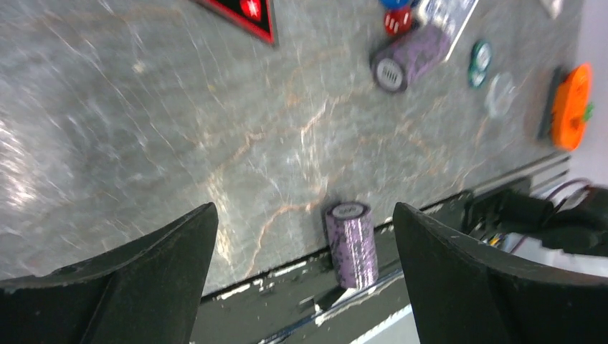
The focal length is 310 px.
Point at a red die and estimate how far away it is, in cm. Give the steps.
Location: (398, 17)
Edge pixels: (384, 24), (412, 17)
Size in pixels = √((412 - 384)² + (24 - 17)²) = 29 px
Actual size ≈ 2.5 cm
Depth = focal length · actual size / size in pixels = 310 · 2.5 / 29 = 26.7 cm
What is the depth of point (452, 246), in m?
0.093
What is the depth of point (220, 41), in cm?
20.2
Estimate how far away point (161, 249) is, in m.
0.093
